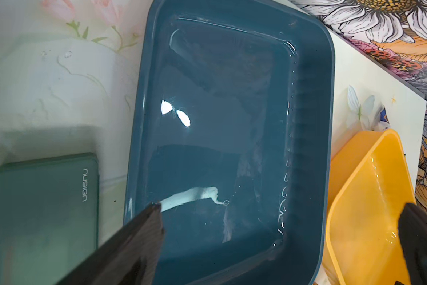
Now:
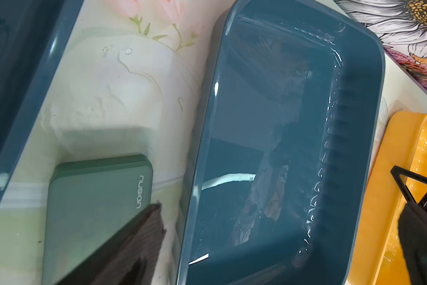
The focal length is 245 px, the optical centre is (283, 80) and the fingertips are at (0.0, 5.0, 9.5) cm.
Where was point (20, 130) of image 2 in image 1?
out of view
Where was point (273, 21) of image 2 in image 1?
[214, 17]
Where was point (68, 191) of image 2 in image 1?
[4, 188]
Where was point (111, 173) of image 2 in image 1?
[52, 168]
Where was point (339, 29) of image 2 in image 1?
[289, 22]
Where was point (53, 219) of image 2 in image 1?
out of view
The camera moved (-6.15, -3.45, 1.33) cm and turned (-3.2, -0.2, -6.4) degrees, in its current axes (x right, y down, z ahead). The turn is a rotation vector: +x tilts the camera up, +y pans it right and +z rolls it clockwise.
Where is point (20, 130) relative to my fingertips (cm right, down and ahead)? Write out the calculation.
Same point in image 1: out of view, so can't triangulate
Depth: about 12.8 cm
Right of the camera = (x - centre x) * depth / focal length = (20 - 283) * 12.8 / 245 = -13.7 cm
Down from the camera = (y - centre y) * depth / focal length = (130 - 80) * 12.8 / 245 = 2.6 cm
Offset = (right, down, depth) - fingertips = (-13.7, 2.6, 12.8) - (0.0, 5.0, 9.5) = (-13.7, -2.4, 3.3) cm
If I closed now, would that point be between the fingertips? no
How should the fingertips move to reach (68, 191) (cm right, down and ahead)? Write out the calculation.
Same point in image 1: (4, 188)
Lens distortion: small
Corrected for the turn = (4, 188) rotated by (3.2, 0.2, 6.4) degrees = (2, 141)
Disparity in x = 2 - 68 = -66 px
Pixels from centre = 2 - 283 = -281 px
Depth = (focal length * move right - pixels from centre * move ahead) / disparity = (245 * (-6.15) - (-281) * 1.33) / (-66) = (-1506.75 - (-373.73)) / (-66) = -1133.02 / (-66) = 17.2 cm
Right of the camera: about -15.2 cm
Down from the camera: about 7.4 cm
Offset = (right, down, depth) - fingertips = (-15.2, 7.4, 17.2) - (0.0, 5.0, 9.5) = (-15.2, 2.4, 7.7) cm
If I closed now, would that point be between the fingertips? no
